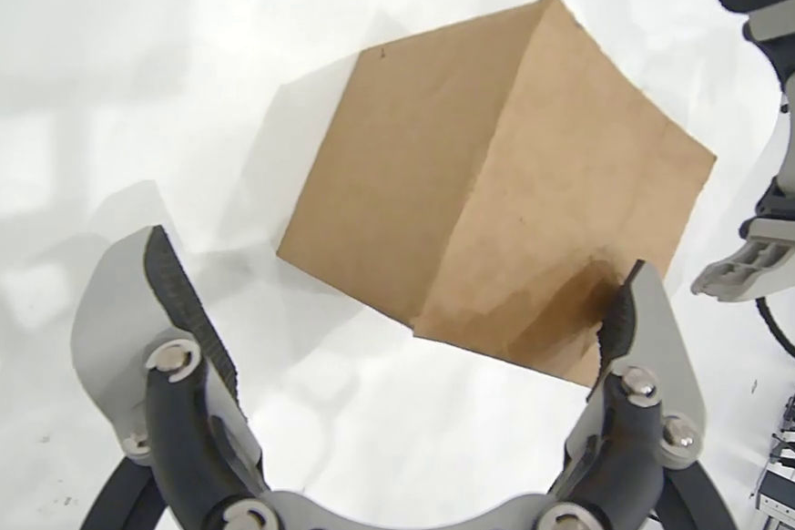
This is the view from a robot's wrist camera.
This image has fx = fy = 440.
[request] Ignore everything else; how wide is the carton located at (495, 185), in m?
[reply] Around 0.077 meters.
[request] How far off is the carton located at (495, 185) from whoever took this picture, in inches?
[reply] Around 3.7 inches.
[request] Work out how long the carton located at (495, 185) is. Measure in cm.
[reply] Around 11.9 centimeters.
